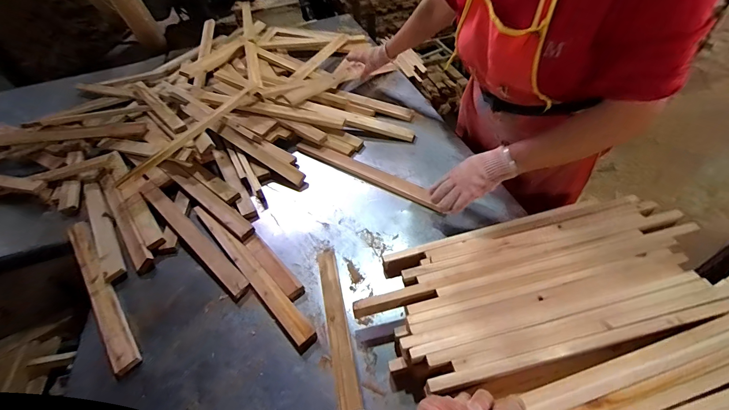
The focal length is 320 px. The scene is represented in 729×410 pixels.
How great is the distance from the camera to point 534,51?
0.573 m

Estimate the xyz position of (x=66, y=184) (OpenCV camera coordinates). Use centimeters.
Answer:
(-85.8, -5.9, 92.6)

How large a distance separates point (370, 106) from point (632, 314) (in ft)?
2.955

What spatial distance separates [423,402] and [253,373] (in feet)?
1.037

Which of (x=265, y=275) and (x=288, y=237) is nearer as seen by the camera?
(x=265, y=275)

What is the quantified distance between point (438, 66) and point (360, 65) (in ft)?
3.358

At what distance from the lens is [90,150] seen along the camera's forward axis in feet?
3.519

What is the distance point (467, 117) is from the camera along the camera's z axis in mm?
973

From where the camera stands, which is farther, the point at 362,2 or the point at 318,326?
the point at 362,2

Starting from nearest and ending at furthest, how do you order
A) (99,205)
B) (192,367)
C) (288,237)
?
1. (192,367)
2. (288,237)
3. (99,205)

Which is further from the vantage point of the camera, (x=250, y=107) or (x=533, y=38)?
(x=250, y=107)

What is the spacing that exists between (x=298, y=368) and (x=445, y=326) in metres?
0.275

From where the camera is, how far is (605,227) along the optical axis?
2.035 ft

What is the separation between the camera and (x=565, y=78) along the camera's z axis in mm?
573

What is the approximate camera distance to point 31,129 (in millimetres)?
1075

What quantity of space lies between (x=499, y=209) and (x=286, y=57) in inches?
48.17

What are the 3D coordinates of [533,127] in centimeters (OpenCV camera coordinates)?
(37.0, -17.0, 70.3)

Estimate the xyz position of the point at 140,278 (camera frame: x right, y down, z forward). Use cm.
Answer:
(-51.0, 16.8, 73.0)

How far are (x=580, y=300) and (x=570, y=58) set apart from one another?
1.347 feet

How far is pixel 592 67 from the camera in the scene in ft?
1.796

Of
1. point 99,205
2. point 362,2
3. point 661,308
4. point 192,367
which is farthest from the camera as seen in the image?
point 362,2

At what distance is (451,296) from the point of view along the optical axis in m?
0.561

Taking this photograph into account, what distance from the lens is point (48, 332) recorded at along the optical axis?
90.7 cm
